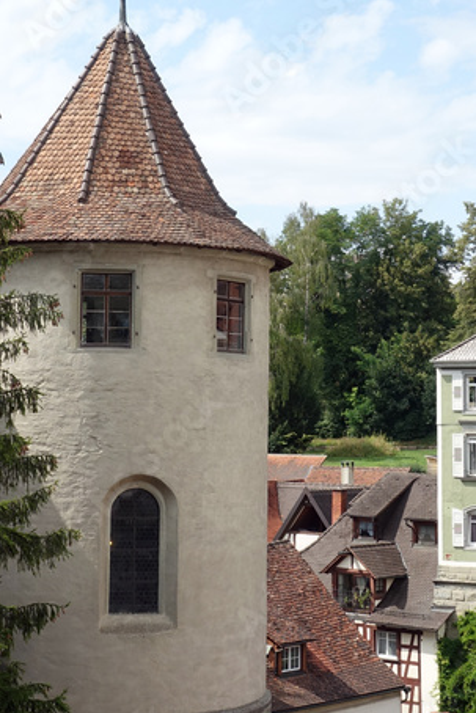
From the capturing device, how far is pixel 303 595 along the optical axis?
28.9m

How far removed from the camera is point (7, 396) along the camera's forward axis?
507 inches

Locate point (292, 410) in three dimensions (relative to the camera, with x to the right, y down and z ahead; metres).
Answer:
(3.09, 3.04, 70.64)

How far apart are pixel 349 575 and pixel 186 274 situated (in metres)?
22.2

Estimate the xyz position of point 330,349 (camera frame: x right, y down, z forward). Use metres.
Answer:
(5.68, -0.46, 76.53)

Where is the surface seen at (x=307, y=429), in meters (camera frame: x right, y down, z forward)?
(3.93, 4.14, 71.42)

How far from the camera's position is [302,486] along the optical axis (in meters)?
45.9

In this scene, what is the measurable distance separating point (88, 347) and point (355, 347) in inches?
2393

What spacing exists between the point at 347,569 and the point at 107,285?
2228 centimetres

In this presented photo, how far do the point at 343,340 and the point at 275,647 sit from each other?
2010 inches

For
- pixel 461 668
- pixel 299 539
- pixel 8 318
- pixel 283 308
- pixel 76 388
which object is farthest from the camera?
pixel 283 308

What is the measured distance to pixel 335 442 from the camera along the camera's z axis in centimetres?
7019

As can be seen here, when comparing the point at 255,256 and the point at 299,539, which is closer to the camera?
the point at 255,256

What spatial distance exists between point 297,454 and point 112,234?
157 ft

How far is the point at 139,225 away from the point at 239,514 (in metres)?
4.10

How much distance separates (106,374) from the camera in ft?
52.2

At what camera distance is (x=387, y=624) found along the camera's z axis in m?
36.3

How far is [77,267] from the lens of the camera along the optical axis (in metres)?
16.1

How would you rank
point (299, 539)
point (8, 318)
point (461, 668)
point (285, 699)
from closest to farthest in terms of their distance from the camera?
point (8, 318) < point (285, 699) < point (461, 668) < point (299, 539)

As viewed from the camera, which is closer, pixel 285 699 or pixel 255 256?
pixel 255 256

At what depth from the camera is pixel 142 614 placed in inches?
630

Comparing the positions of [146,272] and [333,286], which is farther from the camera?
[333,286]

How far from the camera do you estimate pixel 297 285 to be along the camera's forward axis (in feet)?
245
